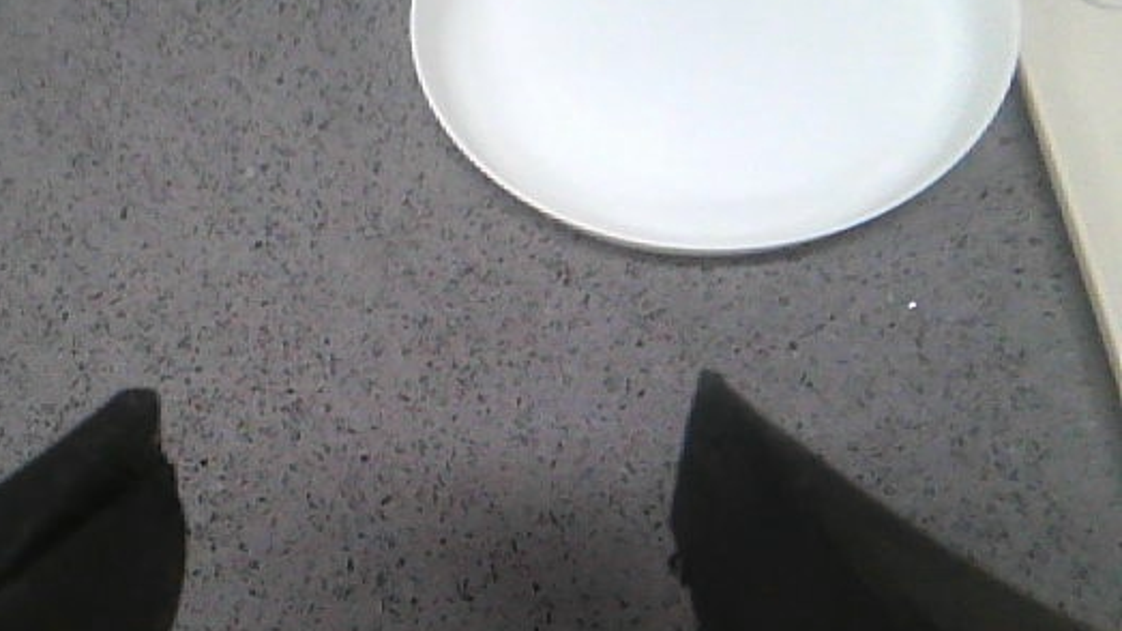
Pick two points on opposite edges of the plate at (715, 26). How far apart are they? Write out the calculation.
True size ≈ 18.2 cm
Edge pixels: (412, 24), (1017, 24)
Apparent size = 1017 - 412 = 605 px
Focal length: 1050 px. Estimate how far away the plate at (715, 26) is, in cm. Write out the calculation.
Distance = focal length · true size / apparent size = 1050 · 18.2 / 605 = 31.6 cm
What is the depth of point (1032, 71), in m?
0.320
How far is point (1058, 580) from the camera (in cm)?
25.1
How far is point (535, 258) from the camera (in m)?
0.317
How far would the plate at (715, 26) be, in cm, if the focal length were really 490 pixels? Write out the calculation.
Distance = focal length · true size / apparent size = 490 · 18.2 / 605 = 14.7 cm
